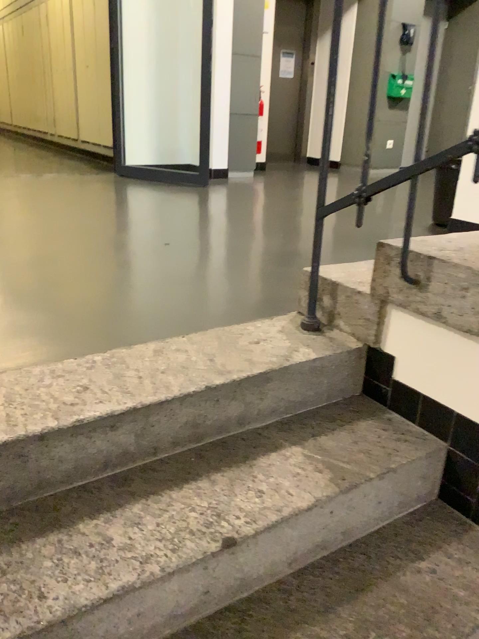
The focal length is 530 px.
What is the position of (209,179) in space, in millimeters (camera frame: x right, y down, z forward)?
(-256, -1173, 4684)

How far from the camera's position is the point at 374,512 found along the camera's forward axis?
1256mm

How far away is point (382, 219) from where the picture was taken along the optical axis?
3.22 m

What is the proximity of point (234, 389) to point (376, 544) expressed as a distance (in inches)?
19.1

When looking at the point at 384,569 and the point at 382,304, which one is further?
the point at 382,304

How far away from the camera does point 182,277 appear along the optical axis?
2047 millimetres

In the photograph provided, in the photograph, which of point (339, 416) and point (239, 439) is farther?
point (339, 416)

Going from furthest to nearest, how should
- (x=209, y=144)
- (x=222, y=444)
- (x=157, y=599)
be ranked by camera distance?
(x=209, y=144), (x=222, y=444), (x=157, y=599)

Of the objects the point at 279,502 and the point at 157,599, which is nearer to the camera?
the point at 157,599

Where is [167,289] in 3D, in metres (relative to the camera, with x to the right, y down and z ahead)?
(-0.26, -0.08, 1.90)

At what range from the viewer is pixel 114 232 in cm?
271

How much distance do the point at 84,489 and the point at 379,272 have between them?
2.99ft

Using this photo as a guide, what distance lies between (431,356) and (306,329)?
1.26 feet

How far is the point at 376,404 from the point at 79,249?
150 cm

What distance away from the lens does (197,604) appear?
3.34 feet

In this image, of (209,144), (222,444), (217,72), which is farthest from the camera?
(209,144)

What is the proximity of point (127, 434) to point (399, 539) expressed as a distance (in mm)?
681

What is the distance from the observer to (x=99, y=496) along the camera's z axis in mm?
1103

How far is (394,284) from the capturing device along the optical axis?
1.39 metres

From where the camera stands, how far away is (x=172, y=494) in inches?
43.7

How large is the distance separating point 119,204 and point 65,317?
6.52 feet

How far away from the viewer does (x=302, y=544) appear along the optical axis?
1138mm

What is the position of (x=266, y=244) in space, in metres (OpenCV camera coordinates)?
(0.14, -0.33, 2.59)
